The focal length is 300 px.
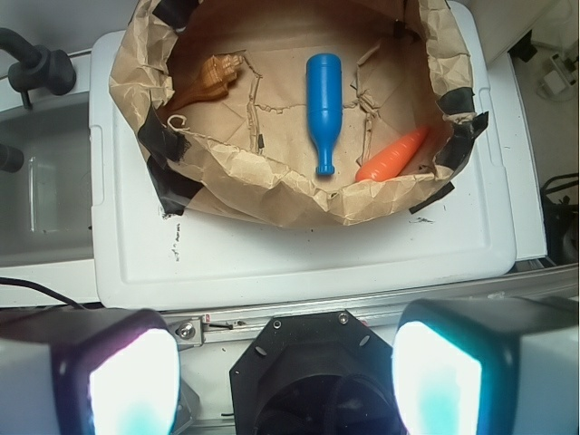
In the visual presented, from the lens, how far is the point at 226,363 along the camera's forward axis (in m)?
0.286

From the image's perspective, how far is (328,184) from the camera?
0.951 ft

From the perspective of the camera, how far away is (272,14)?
0.963 feet

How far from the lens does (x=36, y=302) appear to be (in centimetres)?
30.1

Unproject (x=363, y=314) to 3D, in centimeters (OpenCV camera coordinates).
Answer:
(8.5, 8.8, 28.5)

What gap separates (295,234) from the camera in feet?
0.970

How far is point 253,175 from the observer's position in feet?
0.610

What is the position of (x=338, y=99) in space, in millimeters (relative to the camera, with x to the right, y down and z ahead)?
(60, -117, 282)

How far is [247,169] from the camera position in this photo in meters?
0.187

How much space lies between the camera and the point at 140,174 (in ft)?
0.987

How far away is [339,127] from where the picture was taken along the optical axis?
0.926ft
